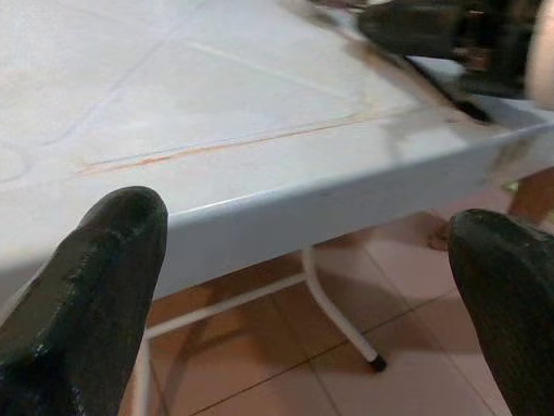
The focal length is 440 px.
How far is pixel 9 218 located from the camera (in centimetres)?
14.0

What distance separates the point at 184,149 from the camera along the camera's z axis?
0.17m

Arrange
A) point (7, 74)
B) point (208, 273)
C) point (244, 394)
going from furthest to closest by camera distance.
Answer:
point (244, 394) > point (7, 74) > point (208, 273)

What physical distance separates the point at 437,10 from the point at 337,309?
753 mm

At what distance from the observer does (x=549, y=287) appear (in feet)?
0.22

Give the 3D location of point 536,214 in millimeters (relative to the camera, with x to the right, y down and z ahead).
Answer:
(628, 16, 1058)

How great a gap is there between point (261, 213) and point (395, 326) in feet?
2.96

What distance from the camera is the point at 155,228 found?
0.09 meters

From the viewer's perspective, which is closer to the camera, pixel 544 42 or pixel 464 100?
pixel 544 42

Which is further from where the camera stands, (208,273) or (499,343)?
(208,273)

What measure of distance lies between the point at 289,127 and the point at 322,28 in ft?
0.36

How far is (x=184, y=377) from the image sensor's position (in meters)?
0.88

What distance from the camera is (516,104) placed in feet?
0.76

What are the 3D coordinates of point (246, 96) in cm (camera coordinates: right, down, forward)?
(-1.4, -5.3, 20.8)

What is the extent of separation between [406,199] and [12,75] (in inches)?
7.50

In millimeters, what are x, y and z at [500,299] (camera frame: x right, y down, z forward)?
(40, 16, 79)

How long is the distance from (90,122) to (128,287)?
0.12 metres

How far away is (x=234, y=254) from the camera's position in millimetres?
172

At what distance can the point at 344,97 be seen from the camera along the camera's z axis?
217 mm

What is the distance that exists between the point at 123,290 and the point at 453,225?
0.07 metres

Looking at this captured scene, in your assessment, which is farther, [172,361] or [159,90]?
[172,361]

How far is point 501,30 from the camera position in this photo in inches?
7.88

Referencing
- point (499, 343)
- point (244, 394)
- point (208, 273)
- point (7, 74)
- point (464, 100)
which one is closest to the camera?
point (499, 343)
